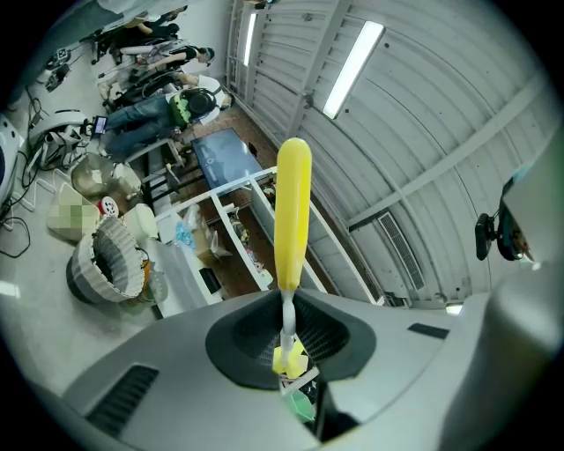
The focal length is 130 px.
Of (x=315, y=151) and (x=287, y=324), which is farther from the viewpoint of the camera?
(x=315, y=151)

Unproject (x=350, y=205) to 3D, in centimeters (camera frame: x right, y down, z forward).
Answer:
(119.0, -32.9, 222.8)

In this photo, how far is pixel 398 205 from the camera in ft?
4.833

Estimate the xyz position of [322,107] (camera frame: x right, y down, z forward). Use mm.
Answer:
(633, -1890, 1691)

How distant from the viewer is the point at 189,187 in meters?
1.863

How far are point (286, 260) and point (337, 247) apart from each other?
1408 millimetres

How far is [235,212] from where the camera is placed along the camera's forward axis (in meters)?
1.467

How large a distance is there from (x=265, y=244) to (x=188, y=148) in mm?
2167

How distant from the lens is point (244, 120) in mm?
2736

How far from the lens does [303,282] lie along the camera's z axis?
1.502 meters

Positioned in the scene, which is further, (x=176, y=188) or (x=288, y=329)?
(x=176, y=188)

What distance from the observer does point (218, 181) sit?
1.515 meters

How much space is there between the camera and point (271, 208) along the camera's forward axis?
1.311 metres

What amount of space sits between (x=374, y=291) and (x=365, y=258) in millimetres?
649

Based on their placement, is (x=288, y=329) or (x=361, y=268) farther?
(x=361, y=268)

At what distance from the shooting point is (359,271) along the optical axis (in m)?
2.030

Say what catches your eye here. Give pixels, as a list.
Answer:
- brush (293,207)

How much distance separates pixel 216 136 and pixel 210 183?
97.1 centimetres
